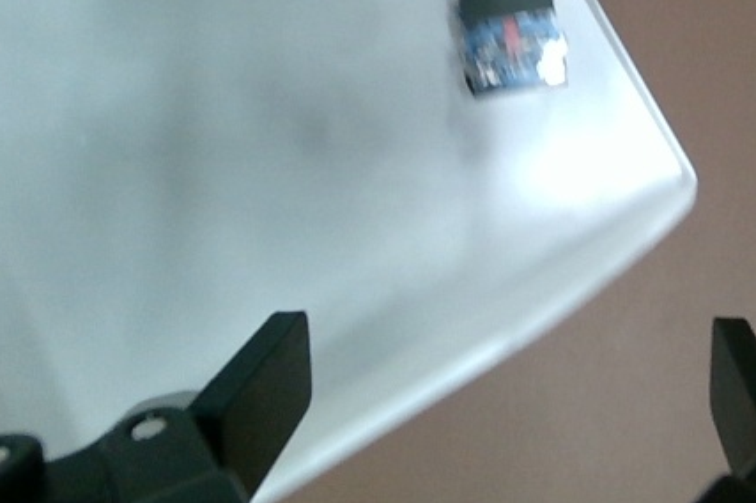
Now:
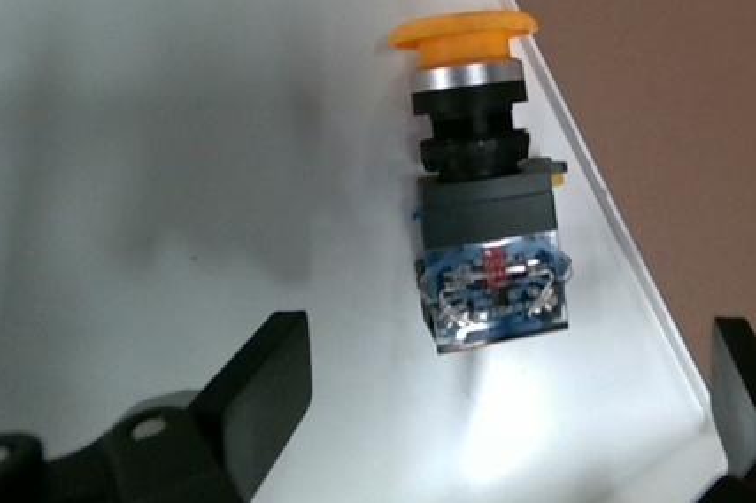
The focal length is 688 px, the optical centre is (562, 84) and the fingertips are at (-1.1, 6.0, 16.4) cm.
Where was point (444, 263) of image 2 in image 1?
[475, 40]
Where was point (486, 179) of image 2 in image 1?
out of view
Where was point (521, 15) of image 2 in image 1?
out of view
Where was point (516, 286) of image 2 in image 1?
[528, 51]
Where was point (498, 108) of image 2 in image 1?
out of view
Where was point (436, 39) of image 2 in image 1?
out of view
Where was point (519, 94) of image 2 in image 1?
out of view
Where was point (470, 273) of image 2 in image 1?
[494, 41]
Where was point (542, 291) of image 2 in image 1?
[547, 55]
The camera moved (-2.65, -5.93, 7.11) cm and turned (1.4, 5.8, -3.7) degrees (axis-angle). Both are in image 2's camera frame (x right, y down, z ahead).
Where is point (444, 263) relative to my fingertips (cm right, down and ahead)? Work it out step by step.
In image 1: (475, 40)
Lens distortion: small
Corrected for the turn = (475, 40) rotated by (-1.4, -5.8, 3.7) degrees = (406, 48)
Disparity in y = 48 - 263 = -215 px
Pixels from centre = 48 - 84 = -36 px
Depth = (focal length · move down - pixels from centre · move ahead) / disparity = (688 · (-5.93) - (-36) · 7.11) / (-215) = (-4079.84 - (-255.96)) / (-215) = -3823.88 / (-215) = 17.8 cm
Right of the camera = (x - centre x) · depth / focal length = (444 - 562) · 17.8 / 688 = -3.1 cm
Down from the camera = (y - centre y) · depth / focal length = (263 - 84) · 17.8 / 688 = 4.6 cm
From the fingertips = (right, down, depth) - fingertips = (-3.1, 4.6, 17.8) - (-1.1, 6.0, 16.4) = (-2.0, -1.4, 1.4) cm
Between the fingers? no
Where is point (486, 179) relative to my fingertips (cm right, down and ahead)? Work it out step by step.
In image 1: out of view, so can't triangulate
Depth by eye ≈ 18.1 cm
Right of the camera = (x - centre x) · depth / focal length = (486 - 562) · 18.1 / 688 = -2.0 cm
Down from the camera = (y - centre y) · depth / focal length = (179 - 84) · 18.1 / 688 = 2.5 cm
From the fingertips = (right, down, depth) - fingertips = (-2.0, 2.5, 18.1) - (-1.1, 6.0, 16.4) = (-0.9, -3.5, 1.7) cm
Between the fingers? no
